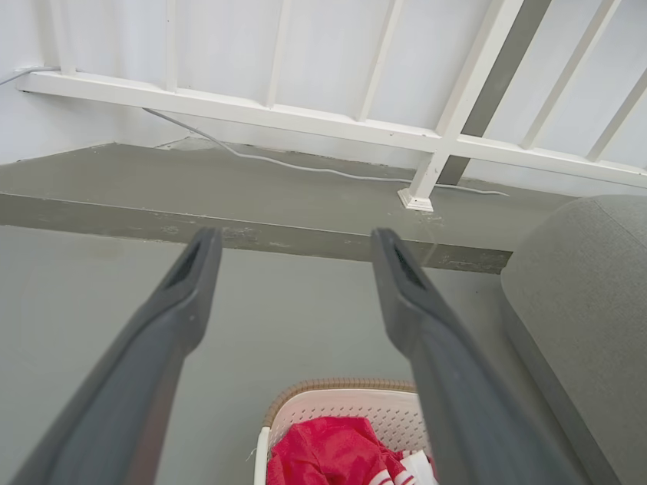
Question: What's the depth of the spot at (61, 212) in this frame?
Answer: Somewhere near 647 mm.

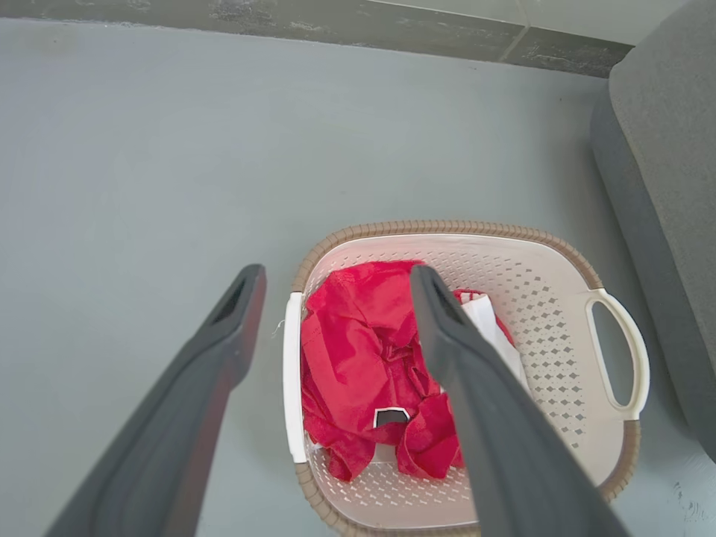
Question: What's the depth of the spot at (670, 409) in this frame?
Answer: Somewhere near 494 mm.

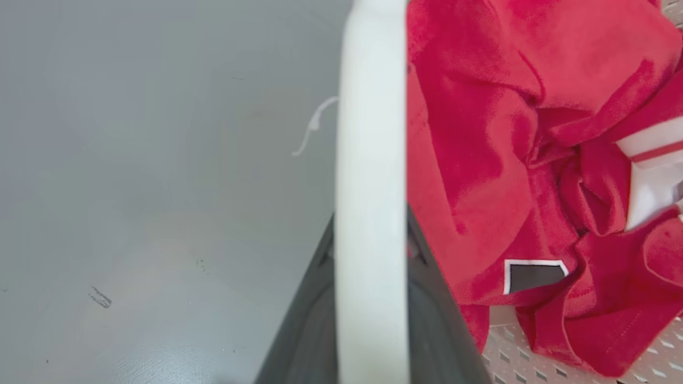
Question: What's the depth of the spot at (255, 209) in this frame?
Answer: Somewhere near 410 mm.

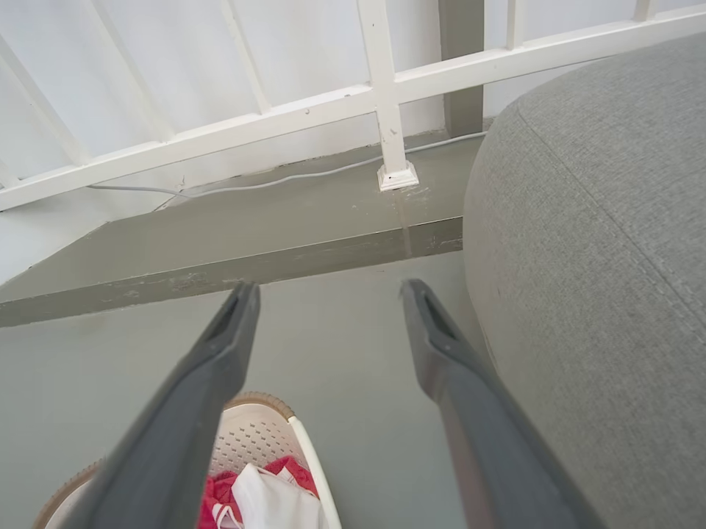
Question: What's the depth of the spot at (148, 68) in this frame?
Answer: Somewhere near 743 mm.

